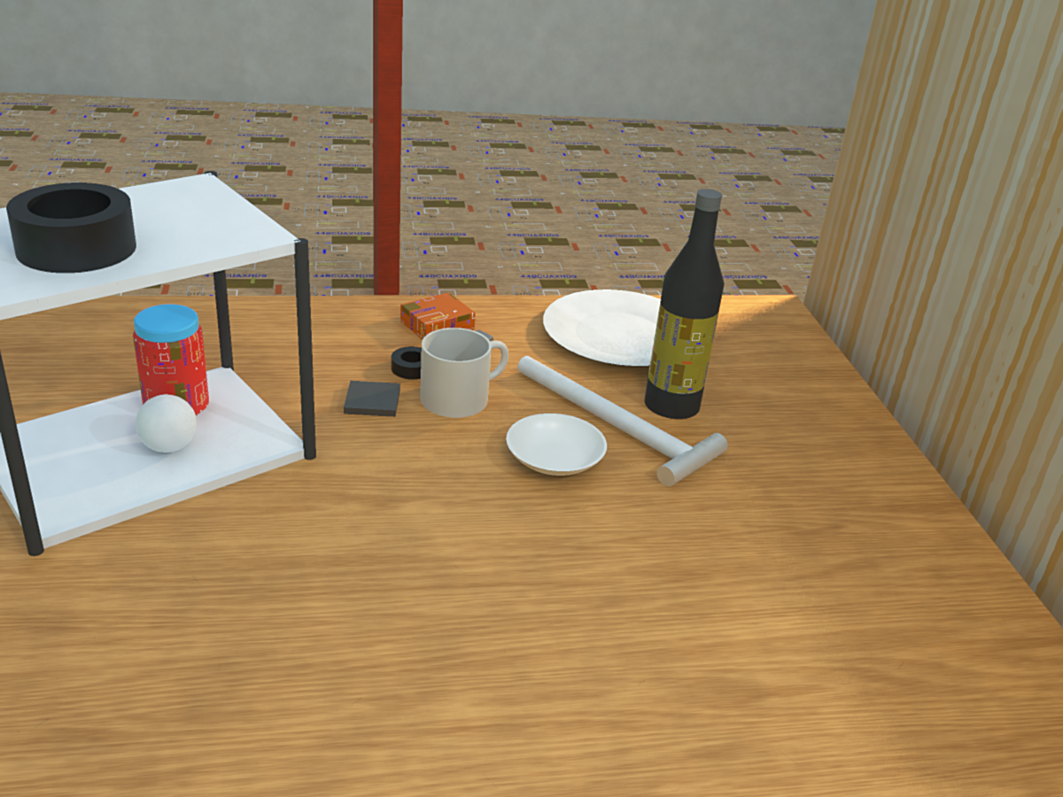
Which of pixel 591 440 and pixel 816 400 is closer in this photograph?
pixel 591 440

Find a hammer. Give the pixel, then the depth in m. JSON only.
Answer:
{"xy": [631, 424], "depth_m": 1.333}

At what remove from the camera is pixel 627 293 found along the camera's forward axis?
1.66 meters

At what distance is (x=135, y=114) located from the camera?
4314mm

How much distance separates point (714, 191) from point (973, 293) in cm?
34.4

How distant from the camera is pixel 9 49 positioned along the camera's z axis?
4335 millimetres

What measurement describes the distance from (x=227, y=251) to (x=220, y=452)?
0.882 ft

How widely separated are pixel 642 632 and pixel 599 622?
4.4 centimetres

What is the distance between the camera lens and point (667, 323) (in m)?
1.33

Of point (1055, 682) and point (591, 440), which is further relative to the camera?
point (591, 440)

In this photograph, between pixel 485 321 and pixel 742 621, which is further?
pixel 485 321

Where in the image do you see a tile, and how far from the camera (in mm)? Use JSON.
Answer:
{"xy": [372, 398], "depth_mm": 1355}

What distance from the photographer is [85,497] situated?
114.0 centimetres

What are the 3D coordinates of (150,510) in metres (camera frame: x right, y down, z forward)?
(-0.417, 0.122, 1.146)

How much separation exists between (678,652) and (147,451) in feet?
2.12

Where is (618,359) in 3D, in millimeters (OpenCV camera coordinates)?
(124, -56, 1490)

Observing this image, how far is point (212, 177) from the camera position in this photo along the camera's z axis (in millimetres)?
1238

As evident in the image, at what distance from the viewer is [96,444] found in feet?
4.00

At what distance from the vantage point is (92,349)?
142.3 cm
